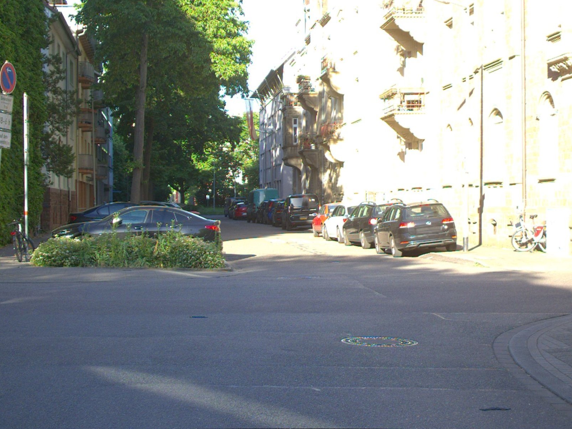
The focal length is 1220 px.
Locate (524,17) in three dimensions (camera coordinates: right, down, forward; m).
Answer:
(6.47, -5.31, 33.12)

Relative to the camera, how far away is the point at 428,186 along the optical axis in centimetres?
4560

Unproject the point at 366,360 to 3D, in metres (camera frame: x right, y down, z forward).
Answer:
(0.72, 1.30, 10.96)

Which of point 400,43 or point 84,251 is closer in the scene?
point 84,251

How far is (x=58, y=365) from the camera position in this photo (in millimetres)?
10557

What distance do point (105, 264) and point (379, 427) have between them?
19422 mm

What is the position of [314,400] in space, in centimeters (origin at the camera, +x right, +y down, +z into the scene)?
(20, 134, 893)

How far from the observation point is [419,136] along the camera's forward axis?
4702 centimetres

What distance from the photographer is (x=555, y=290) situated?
61.3 ft

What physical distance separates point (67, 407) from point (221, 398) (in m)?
1.11

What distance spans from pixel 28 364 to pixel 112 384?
55.9 inches

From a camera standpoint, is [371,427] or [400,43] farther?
[400,43]

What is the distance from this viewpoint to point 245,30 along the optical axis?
4790 cm

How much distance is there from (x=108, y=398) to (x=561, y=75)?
2395 centimetres

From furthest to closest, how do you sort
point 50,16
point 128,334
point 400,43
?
point 400,43, point 50,16, point 128,334

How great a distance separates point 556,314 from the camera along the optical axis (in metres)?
15.6

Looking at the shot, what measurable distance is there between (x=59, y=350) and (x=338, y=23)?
63.2 metres

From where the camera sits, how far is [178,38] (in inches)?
2053

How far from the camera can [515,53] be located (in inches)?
1341

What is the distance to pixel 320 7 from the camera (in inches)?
3103

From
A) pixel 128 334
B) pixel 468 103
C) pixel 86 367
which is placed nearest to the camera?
pixel 86 367

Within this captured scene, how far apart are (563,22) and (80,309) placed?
18.0m

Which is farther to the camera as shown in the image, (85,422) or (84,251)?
(84,251)
